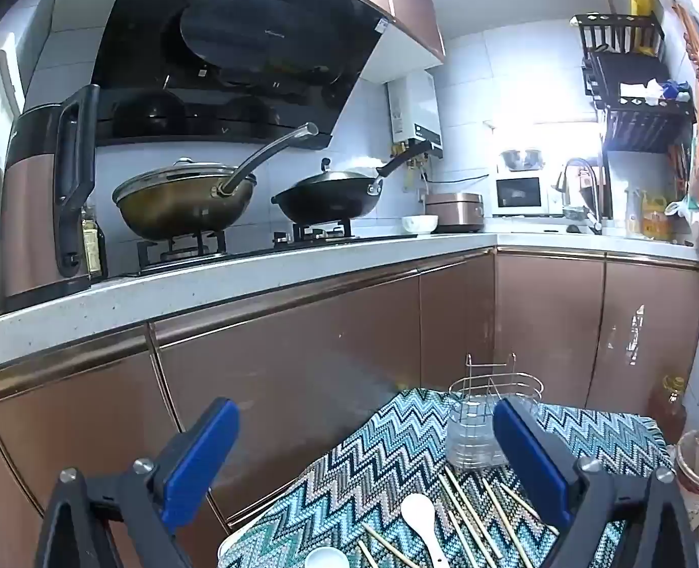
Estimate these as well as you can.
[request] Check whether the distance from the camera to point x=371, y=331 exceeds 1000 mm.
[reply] Nope.
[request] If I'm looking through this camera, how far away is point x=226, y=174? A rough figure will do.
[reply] Maybe 513 mm.
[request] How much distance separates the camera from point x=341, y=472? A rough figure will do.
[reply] Looks like 427 mm.
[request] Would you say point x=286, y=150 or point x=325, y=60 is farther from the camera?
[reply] The more distant is point x=286, y=150.
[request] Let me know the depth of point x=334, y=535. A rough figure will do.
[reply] It's about 298 mm away.
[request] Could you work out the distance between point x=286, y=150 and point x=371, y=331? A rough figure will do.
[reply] My estimate is 818 mm.
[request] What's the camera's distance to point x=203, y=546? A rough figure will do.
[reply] Somewhere near 315 mm.
